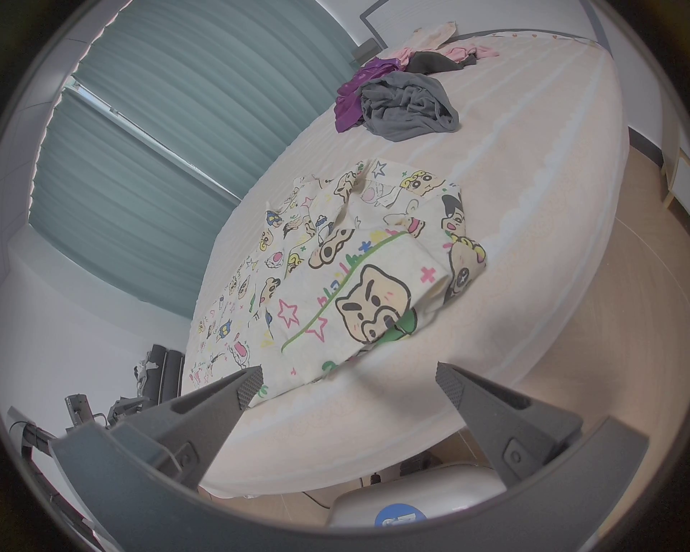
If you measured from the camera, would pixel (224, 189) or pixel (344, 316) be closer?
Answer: pixel (344, 316)
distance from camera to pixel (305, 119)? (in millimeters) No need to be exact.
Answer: 1254
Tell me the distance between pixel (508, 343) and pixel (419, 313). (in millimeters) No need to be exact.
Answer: 61
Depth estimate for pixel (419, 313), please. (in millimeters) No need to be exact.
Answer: 104
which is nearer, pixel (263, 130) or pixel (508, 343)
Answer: pixel (508, 343)
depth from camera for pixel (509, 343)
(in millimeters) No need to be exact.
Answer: 86
